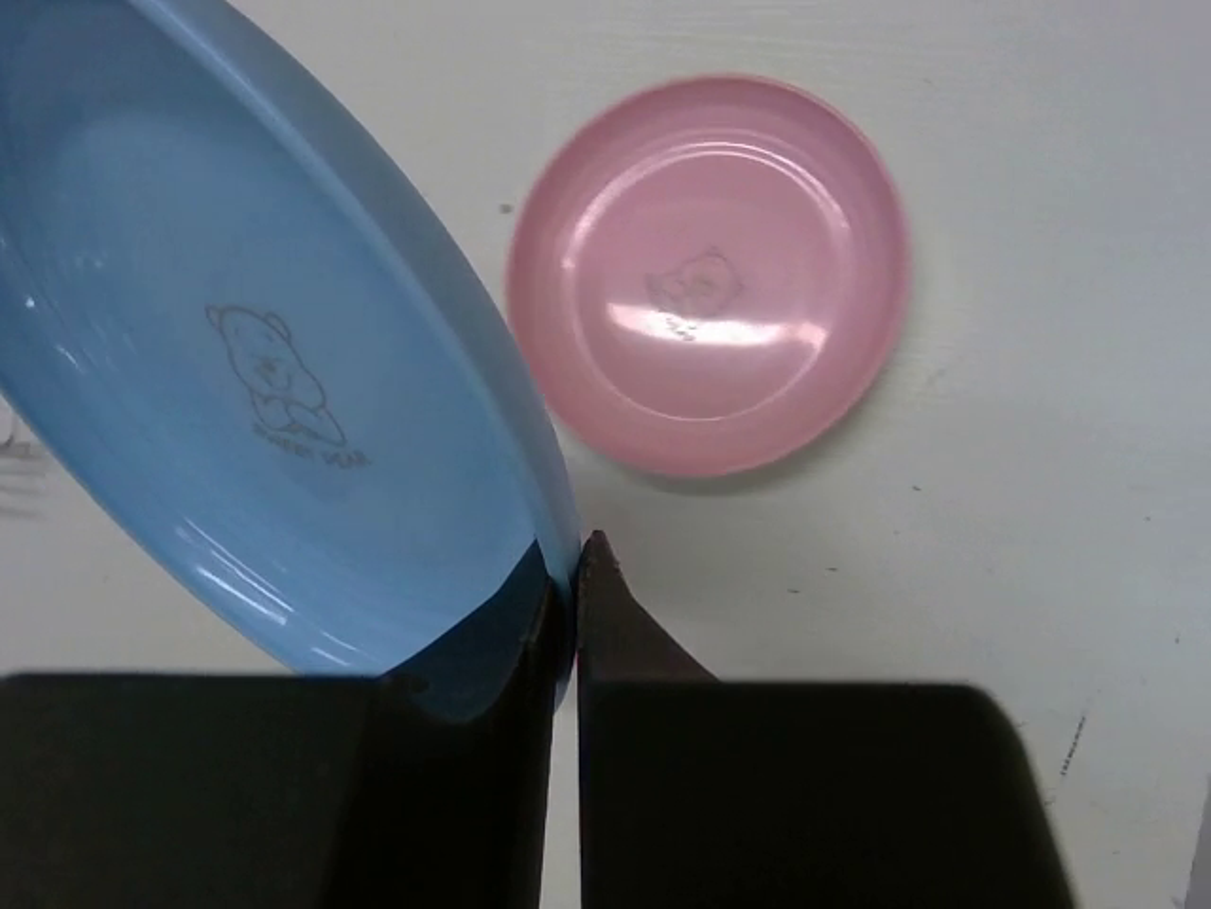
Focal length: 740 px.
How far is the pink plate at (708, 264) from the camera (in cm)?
38.9
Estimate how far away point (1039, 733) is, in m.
0.346
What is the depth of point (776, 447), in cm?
36.7
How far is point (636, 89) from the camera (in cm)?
40.8
